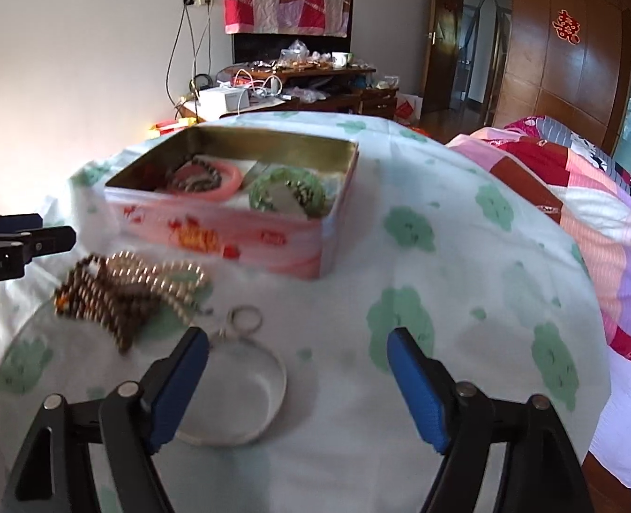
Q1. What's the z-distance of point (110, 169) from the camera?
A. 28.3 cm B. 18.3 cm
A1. A. 28.3 cm

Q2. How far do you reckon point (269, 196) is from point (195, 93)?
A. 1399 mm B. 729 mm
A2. A. 1399 mm

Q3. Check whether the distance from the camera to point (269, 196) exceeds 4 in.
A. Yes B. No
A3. A. Yes

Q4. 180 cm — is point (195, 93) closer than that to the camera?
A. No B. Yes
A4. B. Yes

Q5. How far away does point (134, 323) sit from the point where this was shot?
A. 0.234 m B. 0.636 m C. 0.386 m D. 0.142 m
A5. D. 0.142 m

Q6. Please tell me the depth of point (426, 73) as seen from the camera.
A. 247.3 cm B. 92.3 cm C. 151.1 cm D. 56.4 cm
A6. A. 247.3 cm

